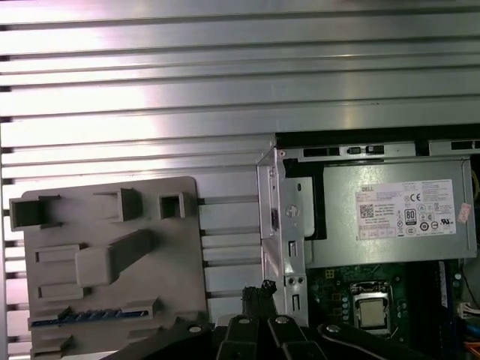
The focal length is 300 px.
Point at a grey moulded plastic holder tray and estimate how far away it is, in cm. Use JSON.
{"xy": [114, 249], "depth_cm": 24.8}
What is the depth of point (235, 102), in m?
0.384
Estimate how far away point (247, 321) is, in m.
0.110
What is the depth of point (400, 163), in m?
0.226
